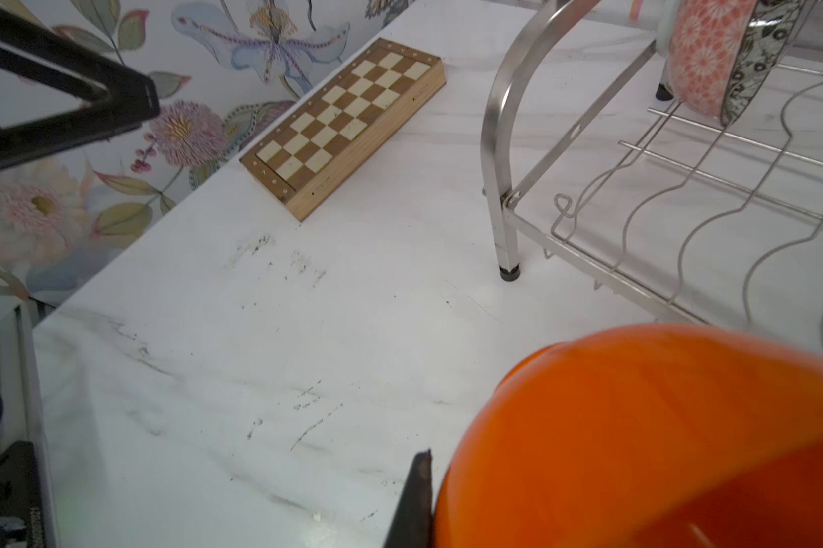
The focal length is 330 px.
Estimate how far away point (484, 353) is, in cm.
24.9
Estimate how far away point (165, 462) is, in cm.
27.4
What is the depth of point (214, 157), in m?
0.506
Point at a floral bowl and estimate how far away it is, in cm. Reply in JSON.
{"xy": [730, 35], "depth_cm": 17.4}
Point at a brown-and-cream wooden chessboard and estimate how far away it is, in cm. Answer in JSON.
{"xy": [323, 141], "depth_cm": 37.3}
